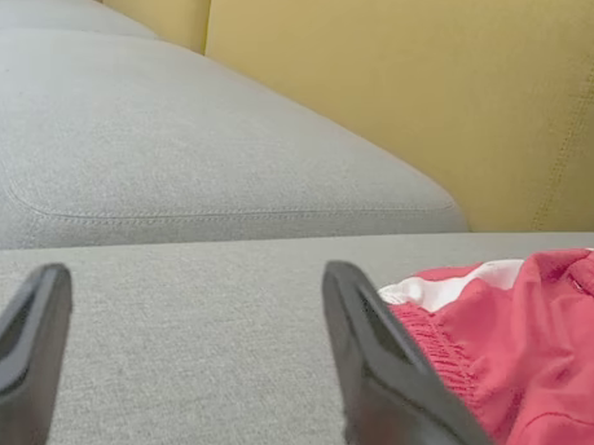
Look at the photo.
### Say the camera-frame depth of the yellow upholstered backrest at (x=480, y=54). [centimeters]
84.1 cm, roughly.

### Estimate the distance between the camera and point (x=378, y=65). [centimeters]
Depth: 101.7 cm.

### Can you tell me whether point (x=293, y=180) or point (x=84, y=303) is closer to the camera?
Looks like point (x=84, y=303).

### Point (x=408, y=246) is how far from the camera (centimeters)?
Roughly 51.1 cm from the viewpoint.

